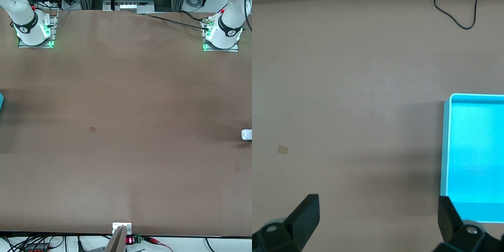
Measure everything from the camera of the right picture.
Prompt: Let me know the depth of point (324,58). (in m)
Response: Roughly 0.604m.

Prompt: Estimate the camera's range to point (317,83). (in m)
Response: Maybe 0.609m.

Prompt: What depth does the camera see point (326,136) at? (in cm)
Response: Around 61.4cm.

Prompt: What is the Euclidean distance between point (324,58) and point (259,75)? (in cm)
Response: My estimate is 20.2cm.

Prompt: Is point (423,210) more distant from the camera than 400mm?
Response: yes

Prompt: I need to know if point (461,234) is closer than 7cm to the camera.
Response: no

